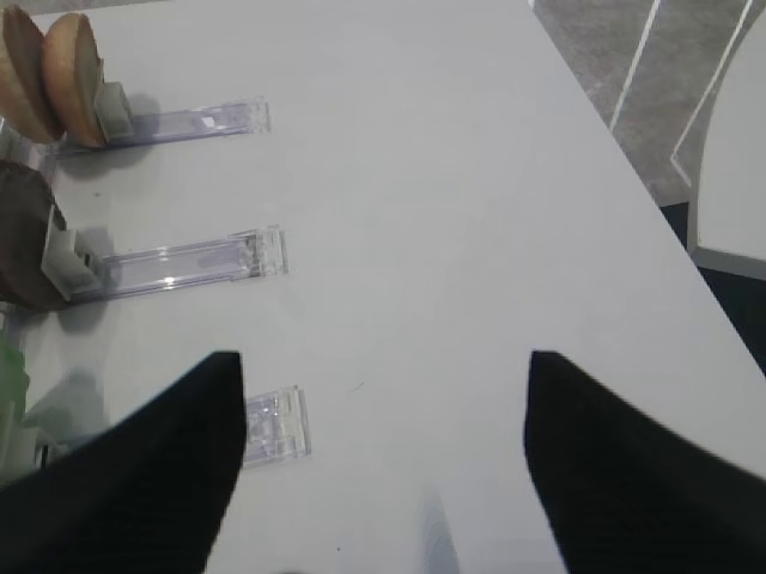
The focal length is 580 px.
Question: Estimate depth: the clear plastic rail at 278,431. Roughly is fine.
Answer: approximately 33cm

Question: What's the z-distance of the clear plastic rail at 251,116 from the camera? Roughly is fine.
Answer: approximately 49cm

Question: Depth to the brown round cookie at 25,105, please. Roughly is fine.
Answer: approximately 39cm

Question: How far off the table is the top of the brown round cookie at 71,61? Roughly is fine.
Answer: approximately 9cm

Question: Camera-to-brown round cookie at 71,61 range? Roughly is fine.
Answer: approximately 40cm

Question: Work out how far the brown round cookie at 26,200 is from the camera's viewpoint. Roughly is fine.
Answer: approximately 35cm

